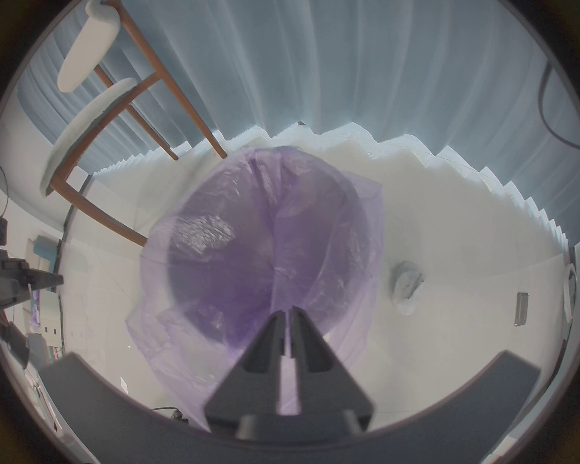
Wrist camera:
Q1. Which of these is closer to the viewer: the surface at column 418, row 229 or the surface at column 168, row 109?
A) the surface at column 418, row 229
B) the surface at column 168, row 109
A1. A)

Q2. Find the real distance, not the image one, between the surface at column 168, row 109 and the surface at column 397, row 139.
A) 137 cm
B) 88 cm
A2. B)

Q3. From the camera's point of view, is the surface at column 389, row 190 more than 73 cm away?
A) Yes
B) No
A3. B)

Q4. How distant is the surface at column 340, row 110 from the surface at column 428, row 227?
A) 43 cm
B) 93 cm
A4. A)

